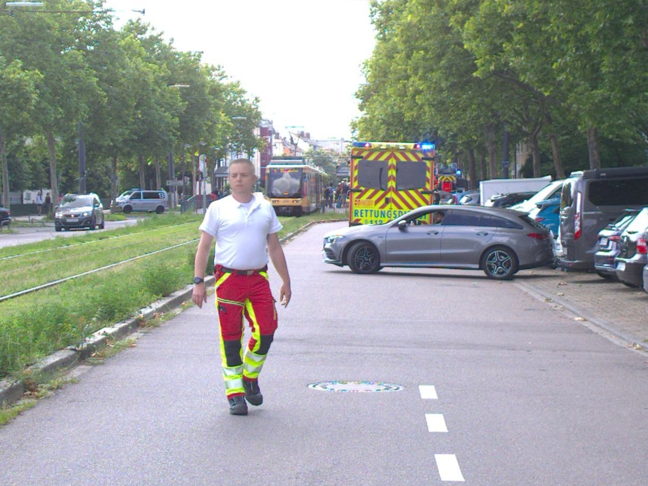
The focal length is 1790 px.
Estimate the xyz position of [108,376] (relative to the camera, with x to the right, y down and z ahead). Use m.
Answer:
(-1.77, 1.09, 14.67)

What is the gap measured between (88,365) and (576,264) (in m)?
19.1

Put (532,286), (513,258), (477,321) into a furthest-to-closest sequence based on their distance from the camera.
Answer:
(513,258) → (532,286) → (477,321)

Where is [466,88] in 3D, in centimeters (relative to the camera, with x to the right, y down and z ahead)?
(596, -639, 7483)

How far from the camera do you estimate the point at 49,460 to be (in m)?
10.0

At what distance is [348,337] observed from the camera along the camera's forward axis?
19153mm

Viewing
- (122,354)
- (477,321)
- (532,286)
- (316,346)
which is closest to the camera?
(122,354)

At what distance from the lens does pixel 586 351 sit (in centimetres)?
1840

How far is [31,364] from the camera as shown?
13.8m

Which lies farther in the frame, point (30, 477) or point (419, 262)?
point (419, 262)

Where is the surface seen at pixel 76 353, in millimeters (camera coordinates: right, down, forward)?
(-2148, 958, 15526)

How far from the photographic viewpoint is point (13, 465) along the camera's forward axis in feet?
32.4

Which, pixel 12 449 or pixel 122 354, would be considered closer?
pixel 12 449

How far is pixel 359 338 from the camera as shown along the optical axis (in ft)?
63.2

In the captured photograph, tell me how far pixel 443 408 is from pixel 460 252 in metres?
22.5

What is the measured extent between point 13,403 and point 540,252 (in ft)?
77.1

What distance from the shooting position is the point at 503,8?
119 feet

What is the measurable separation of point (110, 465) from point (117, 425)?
1723 mm

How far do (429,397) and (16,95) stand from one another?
6524 centimetres

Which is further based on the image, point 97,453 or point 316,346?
point 316,346

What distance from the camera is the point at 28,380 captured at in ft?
42.2

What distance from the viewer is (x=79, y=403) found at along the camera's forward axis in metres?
12.8

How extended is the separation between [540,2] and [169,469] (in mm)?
25669
